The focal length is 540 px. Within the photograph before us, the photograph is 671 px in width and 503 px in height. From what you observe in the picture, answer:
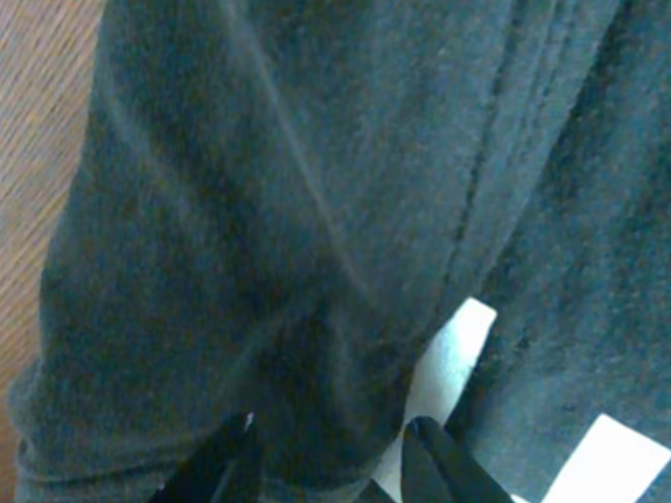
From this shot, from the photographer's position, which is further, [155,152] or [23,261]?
[23,261]

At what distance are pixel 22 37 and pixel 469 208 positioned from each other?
0.11m

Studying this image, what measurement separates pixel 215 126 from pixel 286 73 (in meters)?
0.02

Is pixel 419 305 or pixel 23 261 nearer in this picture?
pixel 419 305

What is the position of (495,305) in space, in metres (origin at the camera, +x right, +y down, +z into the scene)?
(0.026, 0.009, 0.086)

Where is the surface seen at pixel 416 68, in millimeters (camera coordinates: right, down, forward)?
(11, -26, 76)

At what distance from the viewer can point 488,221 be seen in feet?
0.27

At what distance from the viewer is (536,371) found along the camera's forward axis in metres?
0.09

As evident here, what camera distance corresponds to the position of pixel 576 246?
0.258ft

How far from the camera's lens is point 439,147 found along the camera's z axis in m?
0.08

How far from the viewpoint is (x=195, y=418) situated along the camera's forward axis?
0.389 ft

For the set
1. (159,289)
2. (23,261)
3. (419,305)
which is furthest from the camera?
(23,261)

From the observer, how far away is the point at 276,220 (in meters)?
0.10

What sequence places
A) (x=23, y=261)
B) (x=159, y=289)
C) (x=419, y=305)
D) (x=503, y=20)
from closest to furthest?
1. (x=503, y=20)
2. (x=419, y=305)
3. (x=159, y=289)
4. (x=23, y=261)

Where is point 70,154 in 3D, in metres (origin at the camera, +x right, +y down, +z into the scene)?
(-0.062, -0.023, 0.122)

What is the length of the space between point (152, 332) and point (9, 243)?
0.06 m

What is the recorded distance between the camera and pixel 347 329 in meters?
0.10

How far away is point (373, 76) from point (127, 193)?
0.06 m

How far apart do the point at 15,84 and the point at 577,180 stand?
0.404ft

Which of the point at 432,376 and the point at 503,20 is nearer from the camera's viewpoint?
the point at 503,20

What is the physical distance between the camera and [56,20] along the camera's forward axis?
112 mm

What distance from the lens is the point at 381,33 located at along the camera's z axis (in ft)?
0.25

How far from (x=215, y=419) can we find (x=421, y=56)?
0.09m
